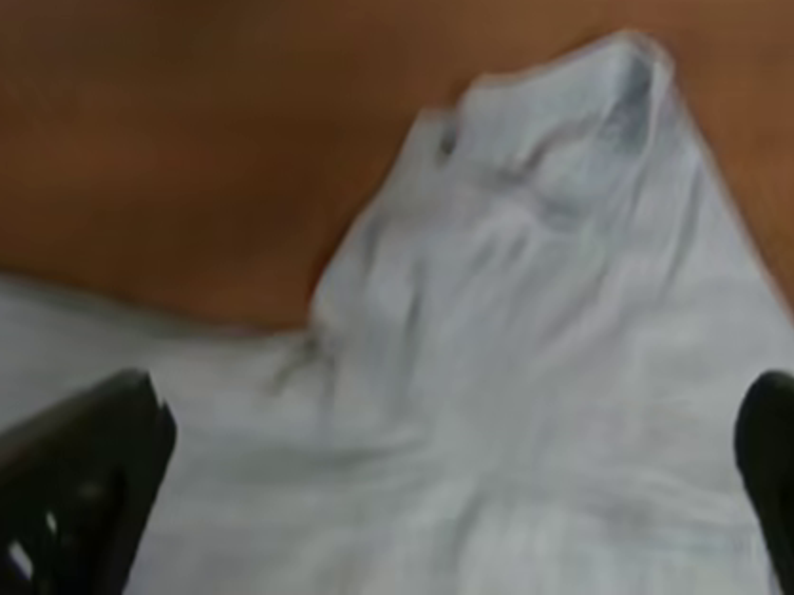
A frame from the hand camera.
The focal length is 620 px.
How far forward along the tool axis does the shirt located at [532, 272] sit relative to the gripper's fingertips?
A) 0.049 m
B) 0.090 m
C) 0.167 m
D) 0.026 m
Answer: C
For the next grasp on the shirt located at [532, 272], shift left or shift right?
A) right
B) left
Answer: A
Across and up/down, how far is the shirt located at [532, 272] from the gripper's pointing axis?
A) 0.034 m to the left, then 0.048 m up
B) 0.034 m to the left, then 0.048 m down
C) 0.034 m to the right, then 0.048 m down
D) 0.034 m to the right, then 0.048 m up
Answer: C
